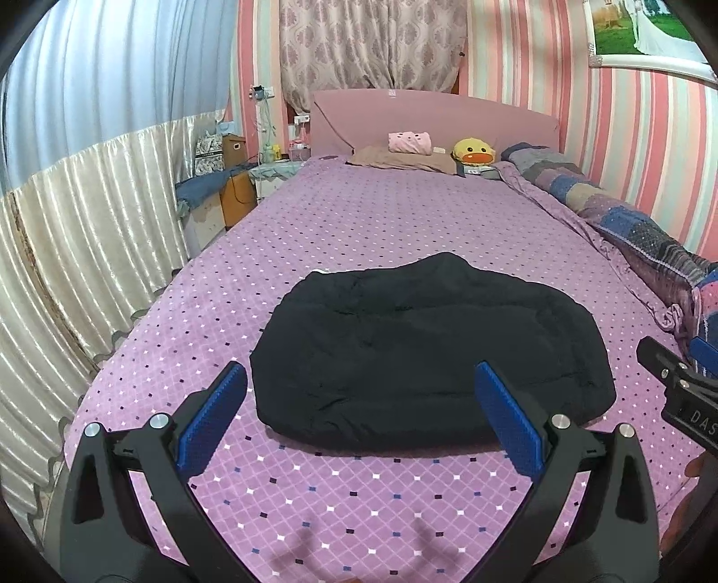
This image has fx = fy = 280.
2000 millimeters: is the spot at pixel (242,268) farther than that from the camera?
No

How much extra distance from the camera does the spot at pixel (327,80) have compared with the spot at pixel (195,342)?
Roughly 1342 millimeters

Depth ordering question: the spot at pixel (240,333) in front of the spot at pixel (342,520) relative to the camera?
No

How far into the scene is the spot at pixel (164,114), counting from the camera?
Roughly 1247 millimeters

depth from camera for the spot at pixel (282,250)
Roughly 827 millimeters

